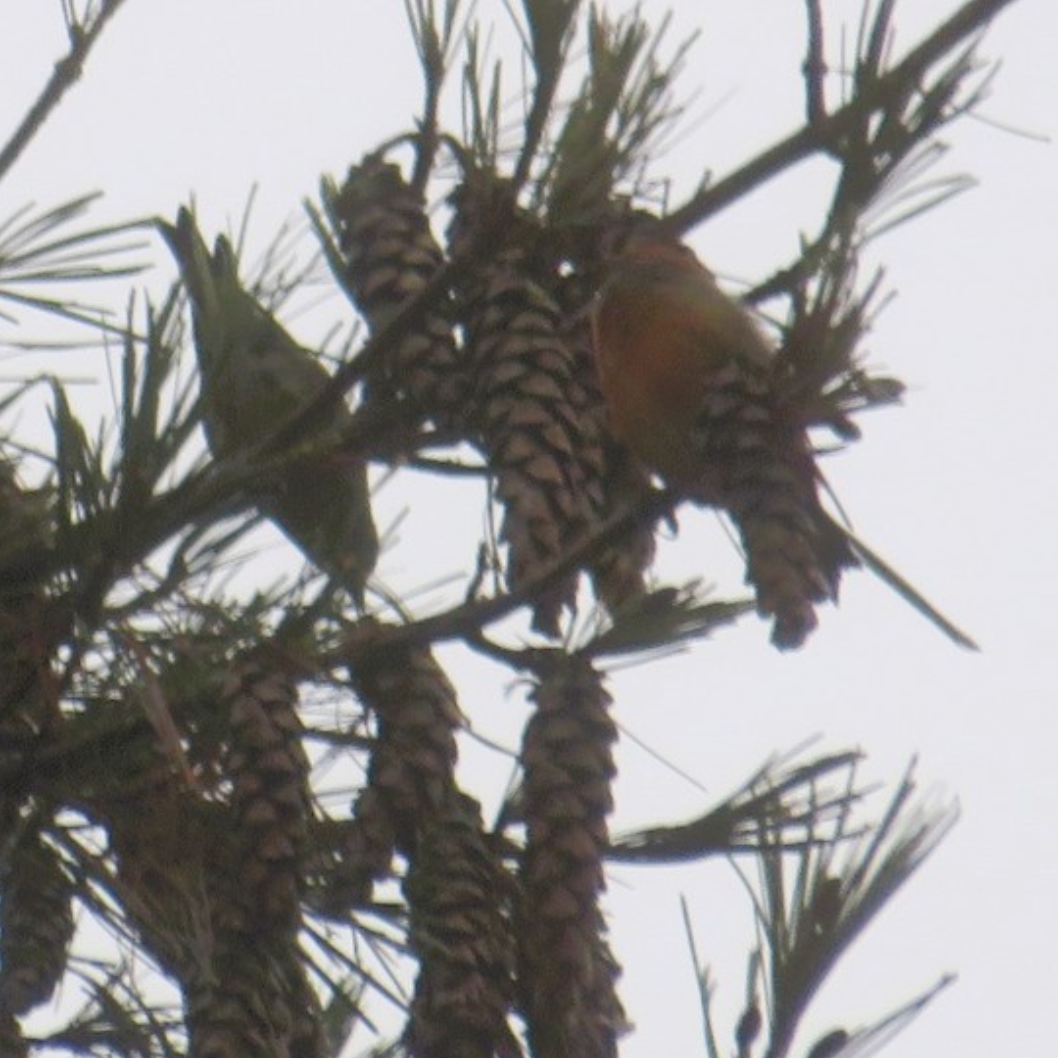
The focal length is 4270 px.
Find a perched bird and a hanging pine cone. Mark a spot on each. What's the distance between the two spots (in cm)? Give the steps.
Perched bird: at (721, 428), depth ≈ 111.9 cm
Hanging pine cone: at (259, 919), depth ≈ 116.7 cm
Difference across the image ≈ 18.4 cm
Depth difference = 116.7 - 111.9 = 4.8 cm
Total distance = √(difference across the image² + depth difference²) = √(18.4² + 4.8²) = 19.0 cm
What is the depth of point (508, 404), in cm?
115.4
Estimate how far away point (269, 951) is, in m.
1.171
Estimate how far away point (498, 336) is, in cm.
116.7
